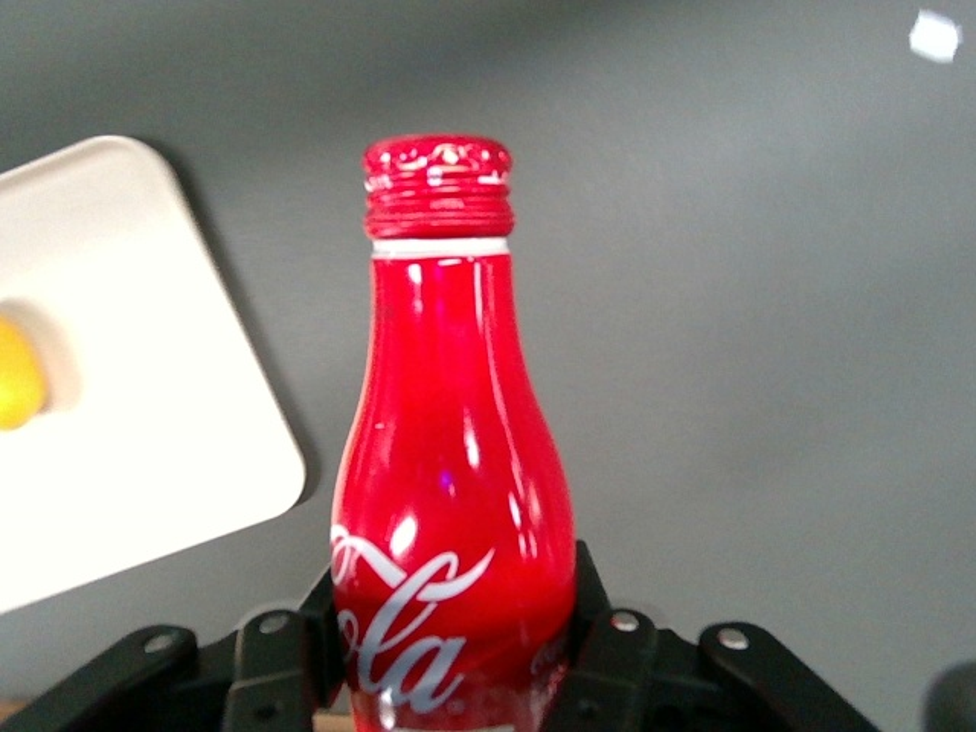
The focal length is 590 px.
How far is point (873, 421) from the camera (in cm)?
41.0
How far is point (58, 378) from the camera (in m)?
0.394
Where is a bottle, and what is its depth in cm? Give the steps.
Location: (455, 534)
Opposite edges: (349, 433), (549, 433)
Size in pixels = 549 - 349 = 200 px
Actual size: about 3.6 cm
Depth = focal length * actual size / size in pixels = 590 * 3.6 / 200 = 10.6 cm
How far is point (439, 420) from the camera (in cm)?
9.8
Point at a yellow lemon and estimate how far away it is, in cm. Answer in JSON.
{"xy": [22, 377], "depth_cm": 36.9}
